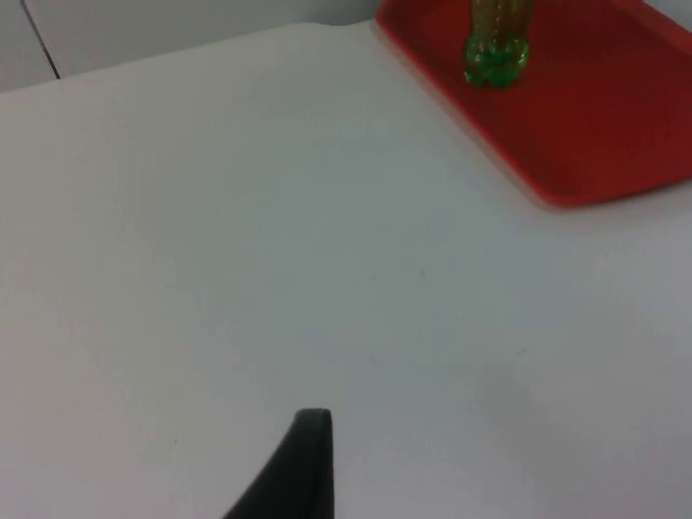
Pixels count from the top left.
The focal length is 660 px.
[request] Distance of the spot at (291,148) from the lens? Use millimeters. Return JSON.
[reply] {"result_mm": 608}
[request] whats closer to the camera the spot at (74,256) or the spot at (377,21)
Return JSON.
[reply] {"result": "spot at (74,256)"}
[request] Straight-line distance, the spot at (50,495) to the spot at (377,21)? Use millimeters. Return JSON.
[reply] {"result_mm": 550}
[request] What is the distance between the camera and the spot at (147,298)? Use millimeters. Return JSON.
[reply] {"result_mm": 505}
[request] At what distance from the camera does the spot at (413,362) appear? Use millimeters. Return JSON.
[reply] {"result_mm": 455}
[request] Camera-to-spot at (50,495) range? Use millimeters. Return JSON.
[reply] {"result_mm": 410}
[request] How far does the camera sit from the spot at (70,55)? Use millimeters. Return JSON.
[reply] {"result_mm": 688}
